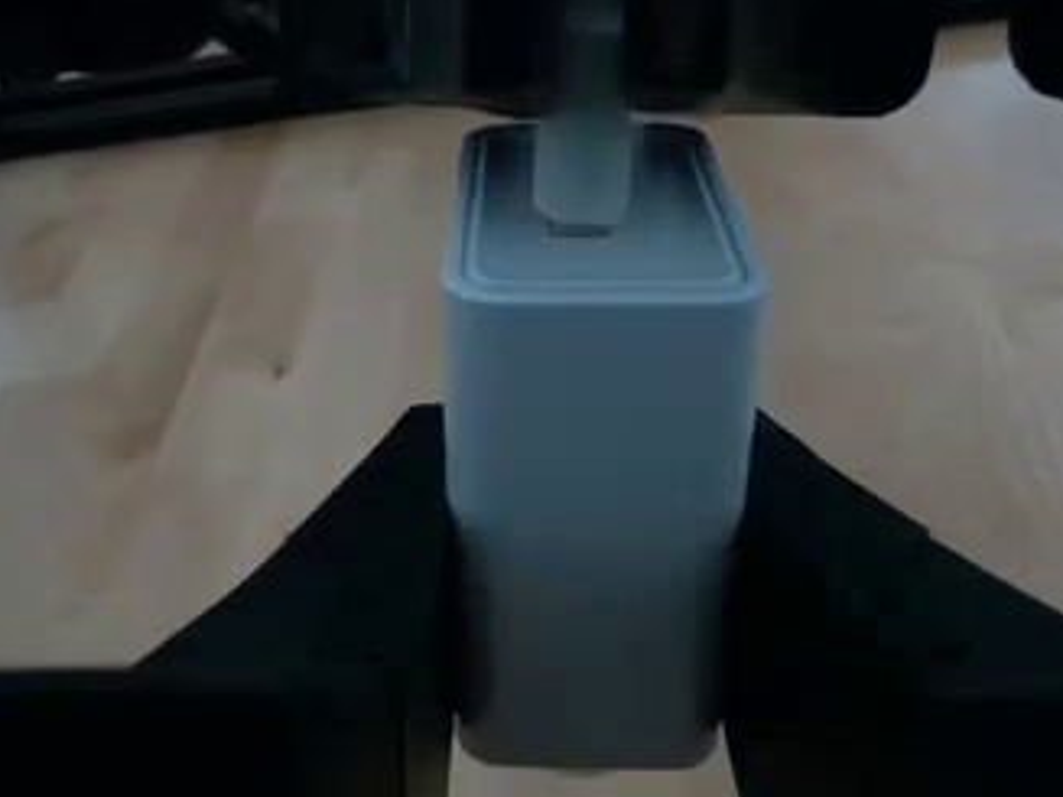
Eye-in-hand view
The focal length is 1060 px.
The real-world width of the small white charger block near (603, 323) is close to 0.9 in.
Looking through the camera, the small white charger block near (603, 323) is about 2.9 in away.
